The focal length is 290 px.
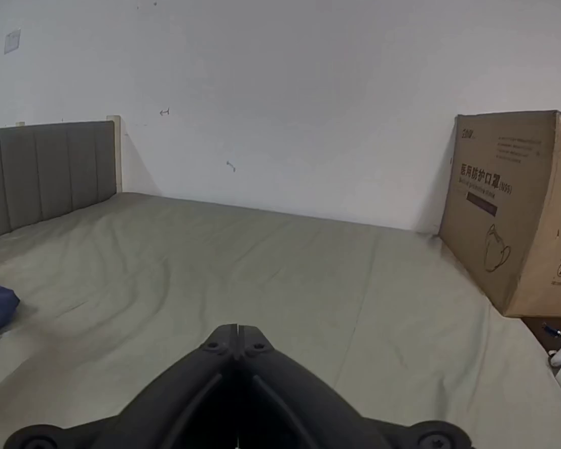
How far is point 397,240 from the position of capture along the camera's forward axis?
40.37 inches

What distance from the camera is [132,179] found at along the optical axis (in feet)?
4.271

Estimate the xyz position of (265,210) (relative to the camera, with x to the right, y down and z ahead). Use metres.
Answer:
(-0.063, -0.062, 1.249)

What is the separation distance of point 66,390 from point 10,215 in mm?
768

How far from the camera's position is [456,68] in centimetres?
93.5

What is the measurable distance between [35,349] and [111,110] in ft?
4.176

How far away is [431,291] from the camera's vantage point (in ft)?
2.252

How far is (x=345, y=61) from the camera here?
1006 millimetres

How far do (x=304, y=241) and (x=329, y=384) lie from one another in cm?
55.8

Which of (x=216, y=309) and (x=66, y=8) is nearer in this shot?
(x=216, y=309)

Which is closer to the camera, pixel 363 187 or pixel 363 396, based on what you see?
pixel 363 396

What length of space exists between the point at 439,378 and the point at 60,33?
2.173 metres

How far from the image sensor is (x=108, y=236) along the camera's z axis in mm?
775

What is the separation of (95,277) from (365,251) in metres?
0.768

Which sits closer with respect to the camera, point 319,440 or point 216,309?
point 319,440

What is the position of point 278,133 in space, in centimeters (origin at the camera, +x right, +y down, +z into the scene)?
(0.0, -36.9, 113.7)

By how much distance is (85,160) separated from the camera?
1.016 meters

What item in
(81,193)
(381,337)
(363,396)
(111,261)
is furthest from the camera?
(81,193)

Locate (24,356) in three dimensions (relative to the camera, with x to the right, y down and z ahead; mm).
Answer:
(-390, 220, 300)

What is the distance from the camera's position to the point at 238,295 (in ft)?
1.956

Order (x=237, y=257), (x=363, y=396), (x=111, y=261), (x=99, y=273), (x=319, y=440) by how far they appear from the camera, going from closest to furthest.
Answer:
(x=319, y=440) → (x=363, y=396) → (x=99, y=273) → (x=111, y=261) → (x=237, y=257)

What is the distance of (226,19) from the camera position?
100.7 cm

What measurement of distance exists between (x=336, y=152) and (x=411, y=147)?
31.4 centimetres
